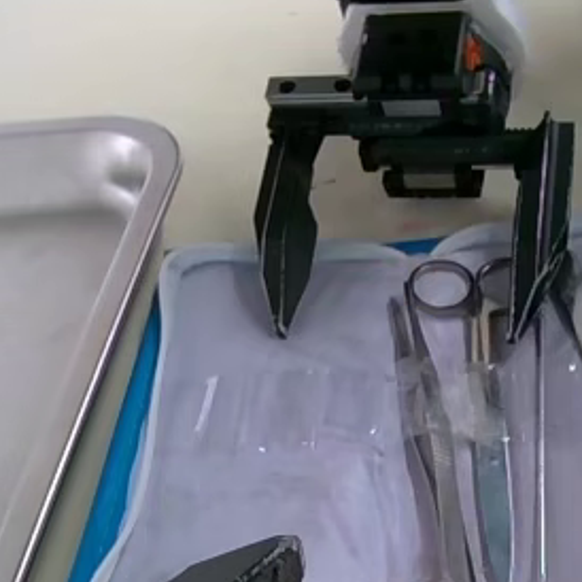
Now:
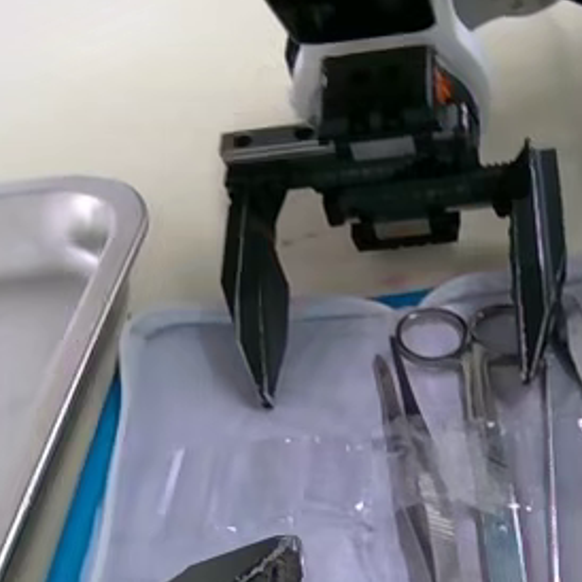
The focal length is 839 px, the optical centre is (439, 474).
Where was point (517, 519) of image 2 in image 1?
[508, 452]
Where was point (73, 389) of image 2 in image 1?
[116, 323]
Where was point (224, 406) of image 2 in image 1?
[253, 338]
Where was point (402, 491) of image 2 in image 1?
[410, 422]
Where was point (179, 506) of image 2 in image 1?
[212, 427]
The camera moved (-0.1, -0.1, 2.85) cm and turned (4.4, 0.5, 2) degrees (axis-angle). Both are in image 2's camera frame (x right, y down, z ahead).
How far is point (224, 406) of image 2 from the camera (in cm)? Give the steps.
Match in image 1: (253, 338)
Lens distortion: small
With the camera's turn undone = (253, 338) rotated by (-4.4, -0.5, -2) degrees = (244, 410)
Shift in x = 244 − 224 = 20 px
Pixels from centre = 244 − 439 = -195 px
Depth = (focal length × move right − pixels from centre × move ahead) / shift = (839 × (-0.1) − (-195) × 2.85) / 20 = (-83.9 − (-555.75)) / 20 = 471.85 / 20 = 23.6 cm
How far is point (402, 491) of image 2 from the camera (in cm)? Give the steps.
Match in image 1: (410, 422)
Lens distortion: small
With the camera's turn undone = (410, 422) rotated by (-4.4, -0.5, -2) degrees = (402, 488)
Shift in y = 488 − 491 = -3 px, too small to triangulate
Depth ≈ 21.9 cm
